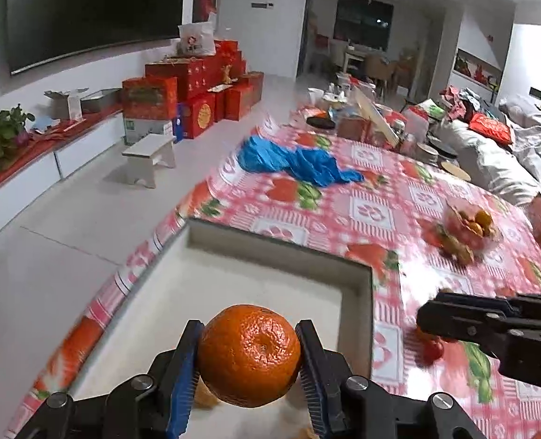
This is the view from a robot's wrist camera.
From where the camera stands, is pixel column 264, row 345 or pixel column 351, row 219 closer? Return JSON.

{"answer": "pixel column 264, row 345"}

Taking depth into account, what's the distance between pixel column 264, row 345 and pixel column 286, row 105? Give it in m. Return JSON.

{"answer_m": 3.22}

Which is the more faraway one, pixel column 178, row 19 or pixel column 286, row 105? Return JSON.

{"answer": "pixel column 286, row 105"}

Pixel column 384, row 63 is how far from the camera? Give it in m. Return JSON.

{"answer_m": 4.03}

